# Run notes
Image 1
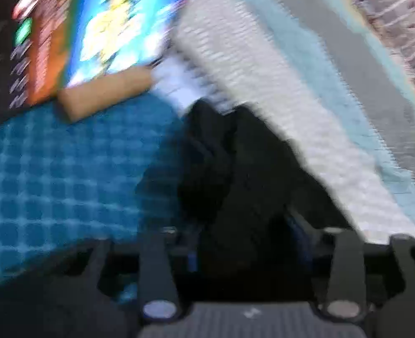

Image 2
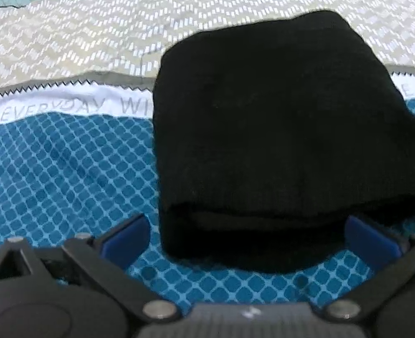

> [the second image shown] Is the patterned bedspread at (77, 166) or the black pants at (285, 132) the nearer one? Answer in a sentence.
From the camera's viewpoint, the closer of the patterned bedspread at (77, 166) and the black pants at (285, 132) is the black pants.
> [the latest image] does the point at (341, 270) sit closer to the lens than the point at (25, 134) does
Yes
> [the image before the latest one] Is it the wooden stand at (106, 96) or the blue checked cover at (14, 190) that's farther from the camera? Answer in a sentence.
Comparing the wooden stand at (106, 96) with the blue checked cover at (14, 190), the object at greater depth is the wooden stand.
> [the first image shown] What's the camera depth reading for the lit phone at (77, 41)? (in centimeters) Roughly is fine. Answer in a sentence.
From the lens, the lit phone at (77, 41) is about 15 centimetres away.
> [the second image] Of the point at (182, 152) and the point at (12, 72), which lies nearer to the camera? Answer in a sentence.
The point at (182, 152) and the point at (12, 72) differ in depth, and the closer of them is the point at (182, 152).
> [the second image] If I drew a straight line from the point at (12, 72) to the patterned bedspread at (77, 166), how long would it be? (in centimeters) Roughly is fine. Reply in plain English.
Straight-line distance, the point at (12, 72) to the patterned bedspread at (77, 166): 21 centimetres.
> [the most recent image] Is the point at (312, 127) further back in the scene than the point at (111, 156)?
No
